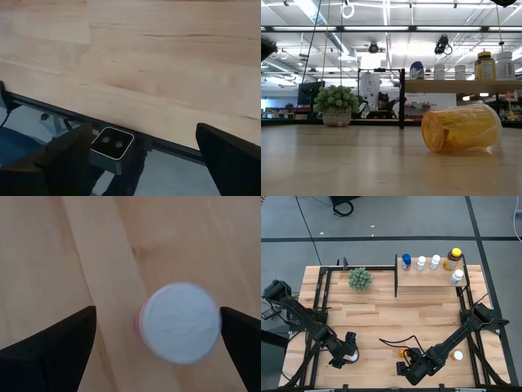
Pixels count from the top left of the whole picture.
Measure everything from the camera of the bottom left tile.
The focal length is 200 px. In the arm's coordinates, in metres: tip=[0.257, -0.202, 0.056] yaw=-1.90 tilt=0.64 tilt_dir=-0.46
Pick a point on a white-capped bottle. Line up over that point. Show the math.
White-capped bottle: pixel (179, 323)
Where the gripper would land: (161, 317)
Gap right in the picture: about 0.008 m
Gap up in the picture: about -0.004 m
Picture right, in the arm's axes = (cos(yaw), sin(yaw)) = (cos(-1.90), sin(-1.90)) = (-0.323, -0.946)
Picture up, in the arm's axes = (-sin(yaw), cos(yaw)) = (0.946, -0.323)
Move = gap right * picture right + gap up * picture up = 0.008 * (-0.323, -0.946) + (-0.004) * (0.946, -0.323) = (-0.006, -0.006) m
New position = tip + move = (0.257, -0.202) + (-0.006, -0.006) = (0.251, -0.208) m
Distance to move = sqrt((-0.006)^2 + (-0.006)^2) = 0.008 m
Lined up to begin with (within 0.02 m)? 0.008 < 0.02, so yes
